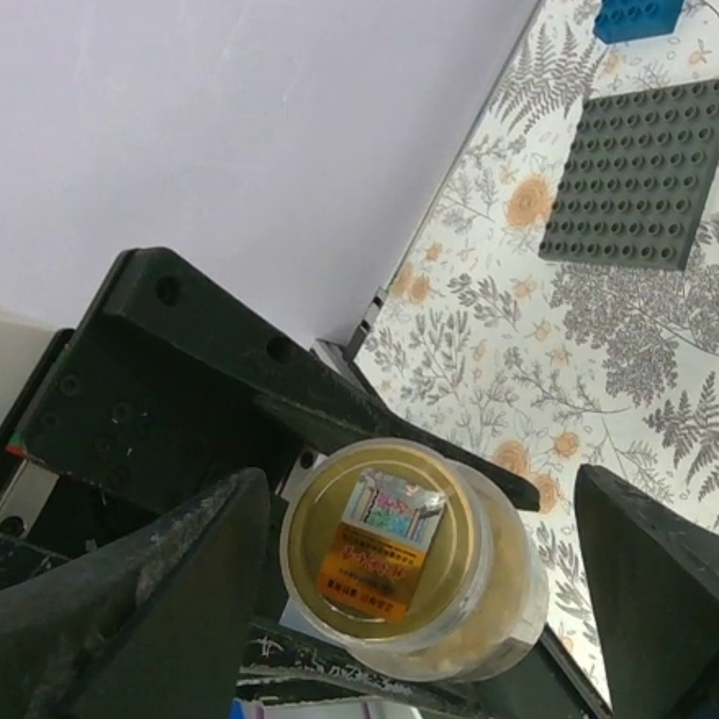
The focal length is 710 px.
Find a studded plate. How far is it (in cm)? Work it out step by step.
Location: (641, 174)
Edge pixels: (610, 264), (665, 87)
Apparent size = √((665 - 610)² + (264 - 87)²) = 185 px
True size ≈ 12.8 cm
Depth = focal length × true size / apparent size = 710 × 12.8 / 185 = 49.1 cm
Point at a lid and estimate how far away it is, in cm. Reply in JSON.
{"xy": [387, 542], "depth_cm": 13.3}
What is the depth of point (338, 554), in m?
0.136
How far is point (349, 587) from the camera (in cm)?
13.2
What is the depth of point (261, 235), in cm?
72.4
